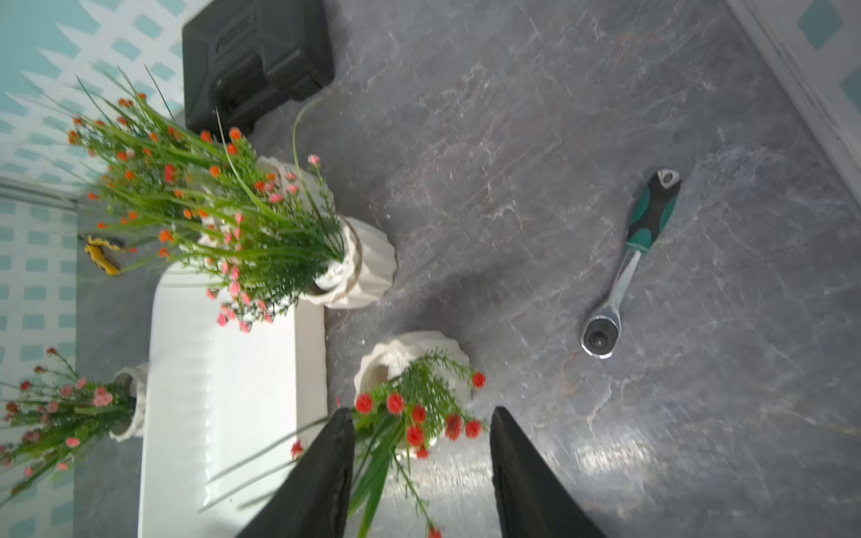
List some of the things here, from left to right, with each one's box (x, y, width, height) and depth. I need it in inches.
1. white plastic tray: [139, 266, 187, 272]; 16.7 in
2. black plastic tool case: [182, 0, 152, 134]; 15.6 in
3. green ratchet wrench: [581, 169, 100, 190]; 9.7 in

